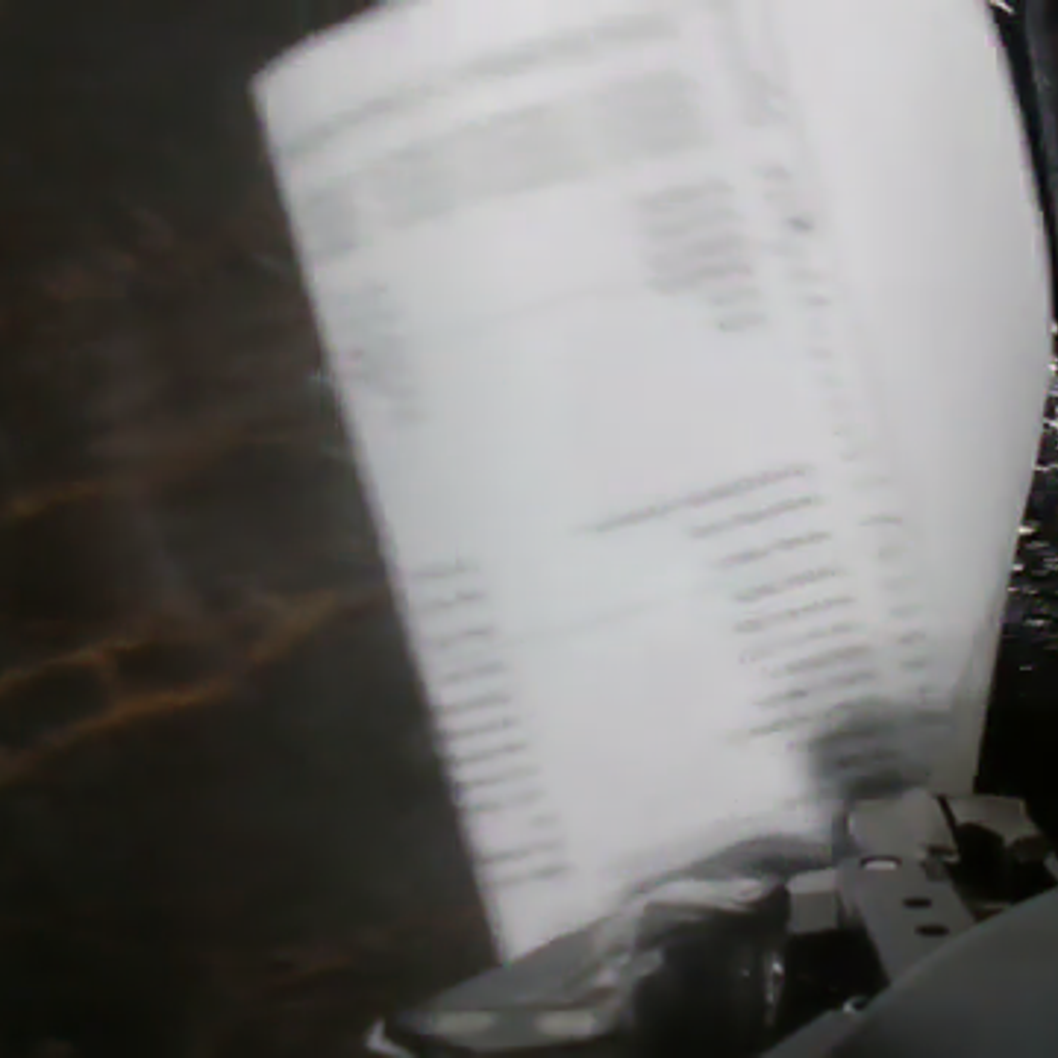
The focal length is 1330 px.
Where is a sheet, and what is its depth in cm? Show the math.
Pixel: (665, 442)
Endpoints: (371, 502), (1046, 310)
Size in pixels = sqrt((1046 - 371)^2 + (502 - 310)^2) = 702 px
True size ≈ 14.5 cm
Distance from the camera = focal length * true size / size in pixels = 1330 * 14.5 / 702 = 27.5 cm
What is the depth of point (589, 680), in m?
0.278
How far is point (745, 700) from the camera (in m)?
0.276
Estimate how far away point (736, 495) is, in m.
0.275
